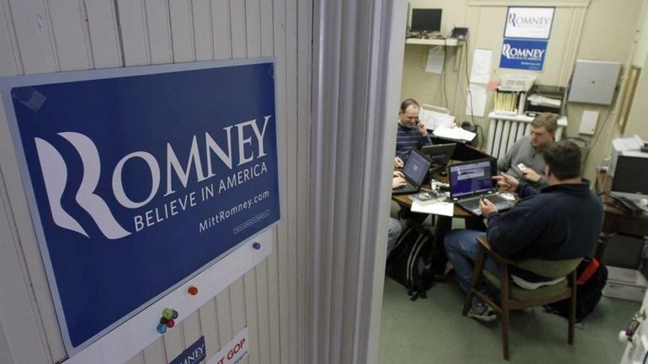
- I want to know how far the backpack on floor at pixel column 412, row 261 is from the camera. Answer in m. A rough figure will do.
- 3.3 m
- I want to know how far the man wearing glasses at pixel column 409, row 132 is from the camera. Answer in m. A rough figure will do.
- 3.7 m
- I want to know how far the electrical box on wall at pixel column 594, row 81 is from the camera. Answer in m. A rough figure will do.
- 4.2 m
